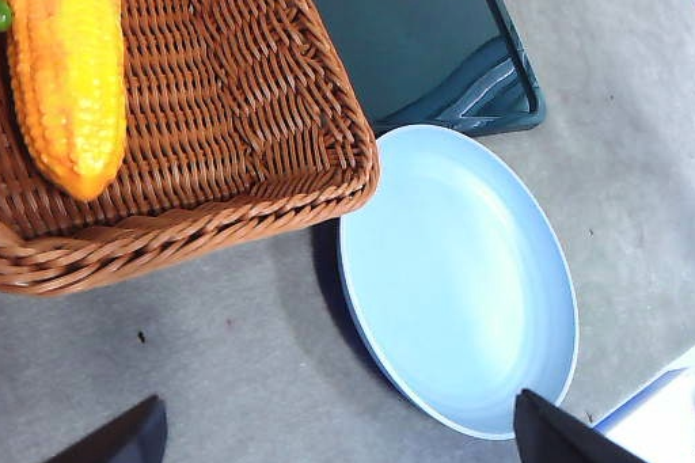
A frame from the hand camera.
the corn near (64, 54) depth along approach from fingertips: 0.146m
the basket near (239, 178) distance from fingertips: 0.218m
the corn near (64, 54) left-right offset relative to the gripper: 0.108m to the left
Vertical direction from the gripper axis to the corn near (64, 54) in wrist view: up
